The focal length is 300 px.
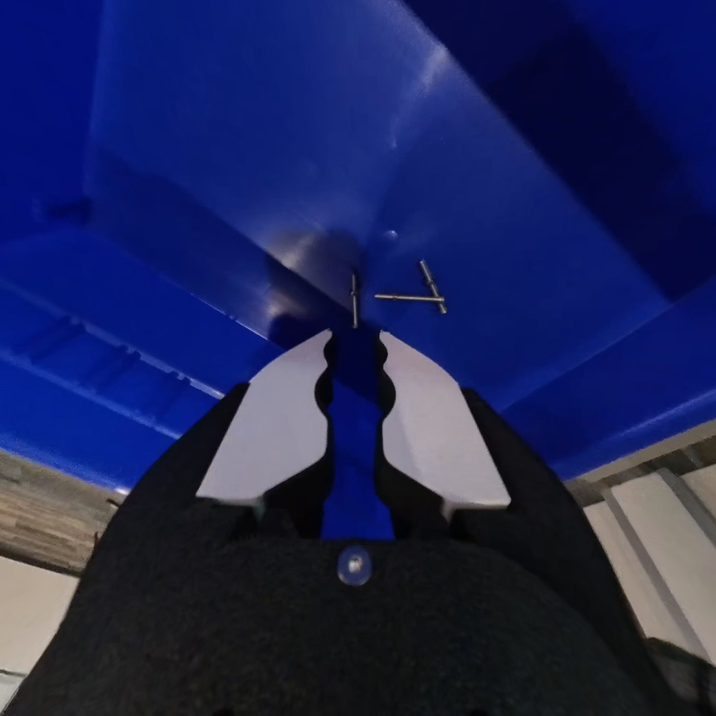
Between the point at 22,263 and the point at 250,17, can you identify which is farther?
the point at 22,263

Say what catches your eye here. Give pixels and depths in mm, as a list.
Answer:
- blue bin (248, 162): 132 mm

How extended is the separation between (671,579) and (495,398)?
62.03 inches

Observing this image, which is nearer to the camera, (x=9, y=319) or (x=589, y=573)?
(x=589, y=573)

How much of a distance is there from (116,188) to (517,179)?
182mm

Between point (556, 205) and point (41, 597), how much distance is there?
4754 millimetres

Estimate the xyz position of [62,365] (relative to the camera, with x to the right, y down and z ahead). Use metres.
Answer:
(-0.118, 0.003, 0.120)

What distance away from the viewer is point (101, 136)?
131 mm

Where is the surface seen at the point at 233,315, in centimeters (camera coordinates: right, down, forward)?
(-7.4, -2.5, 17.8)

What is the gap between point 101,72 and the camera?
118mm

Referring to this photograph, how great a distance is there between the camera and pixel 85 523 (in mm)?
2391

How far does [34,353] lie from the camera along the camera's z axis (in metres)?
0.12

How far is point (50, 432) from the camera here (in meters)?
0.11

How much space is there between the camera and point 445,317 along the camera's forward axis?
16.6 centimetres

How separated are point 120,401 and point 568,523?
15.5 cm

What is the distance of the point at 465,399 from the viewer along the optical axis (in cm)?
9.0

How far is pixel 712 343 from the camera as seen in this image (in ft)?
0.42
